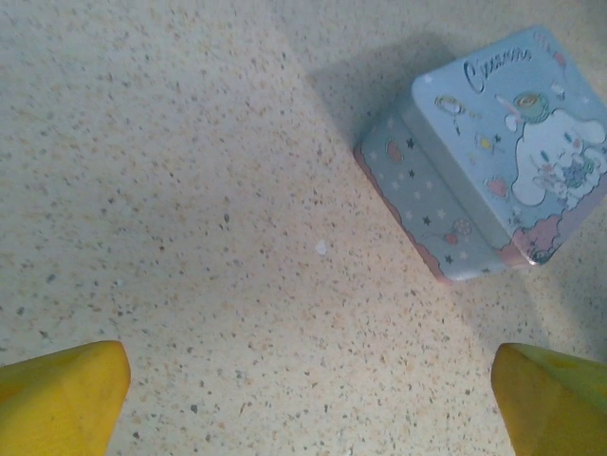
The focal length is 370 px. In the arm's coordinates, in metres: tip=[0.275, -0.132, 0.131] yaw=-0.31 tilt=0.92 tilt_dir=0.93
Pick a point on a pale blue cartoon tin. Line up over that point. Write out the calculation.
Pale blue cartoon tin: at (493, 161)
Where the gripper would land: (223, 367)
Error right in the image ~ 0.134 m
Error up in the image ~ 0.113 m
Image right, in the arm's axes = (cos(yaw), sin(yaw)) = (cos(-0.31), sin(-0.31)) = (0.952, -0.305)
Image up, in the arm's axes = (-sin(yaw), cos(yaw)) = (0.305, 0.952)
Move = error right * image right + error up * image up = 0.134 * (0.952, -0.305) + 0.113 * (0.305, 0.952) = (0.162, 0.067) m
Target = tip + move = (0.275, -0.132) + (0.162, 0.067) = (0.437, -0.065) m
Length of the move = sqrt(0.162**2 + 0.067**2) = 0.175 m
Lined up to begin with (within 0.02 m)? 0.175 >= 0.02, so no
